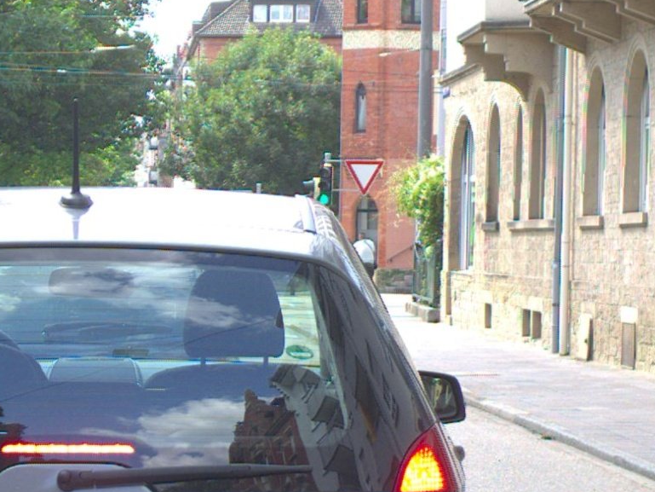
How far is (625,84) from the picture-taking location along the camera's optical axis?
126 ft

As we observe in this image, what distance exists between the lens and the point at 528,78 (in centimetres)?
4374

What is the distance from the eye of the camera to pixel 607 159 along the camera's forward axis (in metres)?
38.7

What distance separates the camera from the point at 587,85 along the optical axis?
131 feet

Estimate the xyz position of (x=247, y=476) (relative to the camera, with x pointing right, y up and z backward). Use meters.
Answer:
(-0.15, -0.43, -5.47)

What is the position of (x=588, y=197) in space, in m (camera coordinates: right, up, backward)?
(3.52, 0.65, -39.57)

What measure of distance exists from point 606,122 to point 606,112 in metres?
0.12

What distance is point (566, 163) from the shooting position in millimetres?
43385

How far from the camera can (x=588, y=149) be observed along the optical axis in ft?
129

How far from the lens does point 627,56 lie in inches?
1468

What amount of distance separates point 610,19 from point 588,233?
4.15 m

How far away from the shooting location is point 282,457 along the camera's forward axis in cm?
578

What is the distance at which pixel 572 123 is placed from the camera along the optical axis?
4327 centimetres

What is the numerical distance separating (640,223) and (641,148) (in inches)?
36.5

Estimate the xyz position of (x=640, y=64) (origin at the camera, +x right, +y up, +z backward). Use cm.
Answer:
(386, 222, -3623)
